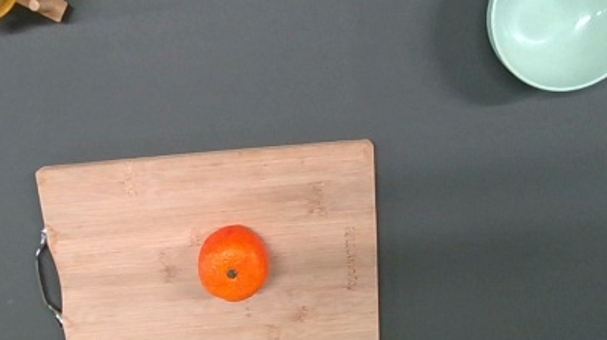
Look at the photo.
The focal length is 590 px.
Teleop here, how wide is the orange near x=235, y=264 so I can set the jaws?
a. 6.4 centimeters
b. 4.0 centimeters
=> a. 6.4 centimeters
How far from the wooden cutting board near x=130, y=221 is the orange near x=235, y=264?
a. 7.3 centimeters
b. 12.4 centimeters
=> b. 12.4 centimeters
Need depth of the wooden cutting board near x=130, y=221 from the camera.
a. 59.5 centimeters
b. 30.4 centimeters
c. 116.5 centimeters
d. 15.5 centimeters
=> a. 59.5 centimeters
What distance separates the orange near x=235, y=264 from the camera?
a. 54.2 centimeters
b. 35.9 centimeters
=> a. 54.2 centimeters
